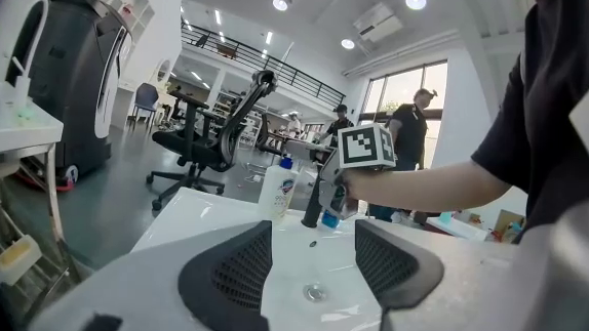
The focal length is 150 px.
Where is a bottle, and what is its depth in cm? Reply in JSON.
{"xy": [277, 192], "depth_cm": 35.1}
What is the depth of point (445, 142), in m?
2.966
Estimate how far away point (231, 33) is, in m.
5.537
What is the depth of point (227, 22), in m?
5.009
